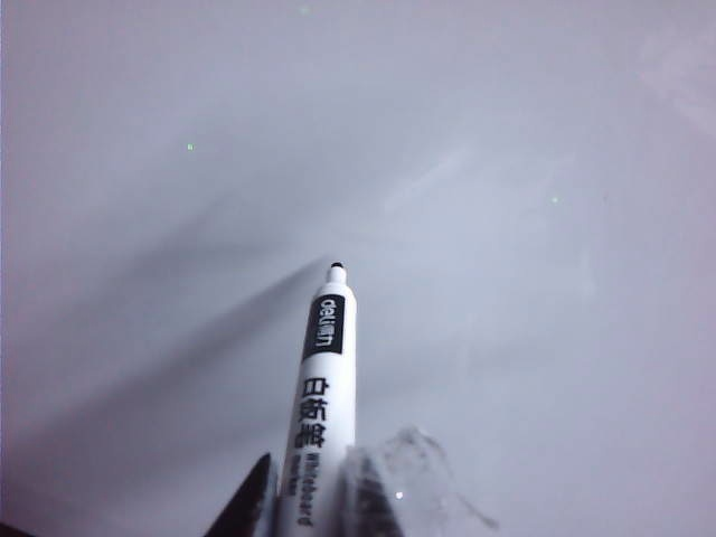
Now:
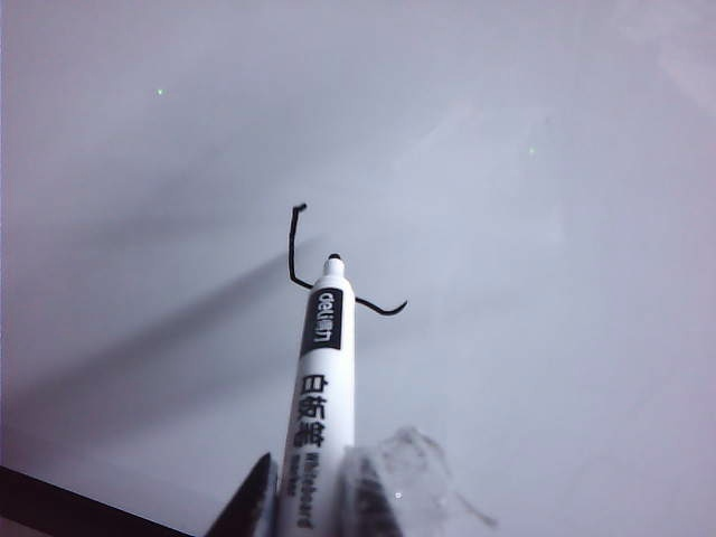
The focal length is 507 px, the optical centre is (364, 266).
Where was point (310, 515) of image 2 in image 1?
on the gripper
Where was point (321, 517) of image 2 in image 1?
on the gripper
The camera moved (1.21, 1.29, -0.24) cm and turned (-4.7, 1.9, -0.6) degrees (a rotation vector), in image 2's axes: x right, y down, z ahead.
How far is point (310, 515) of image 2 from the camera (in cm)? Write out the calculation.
In image 1: it moves with the camera, so can't triangulate
Estimated depth ≈ 9.0 cm
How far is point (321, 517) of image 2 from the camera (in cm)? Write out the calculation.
In image 1: it moves with the camera, so can't triangulate
Estimated depth ≈ 9.1 cm
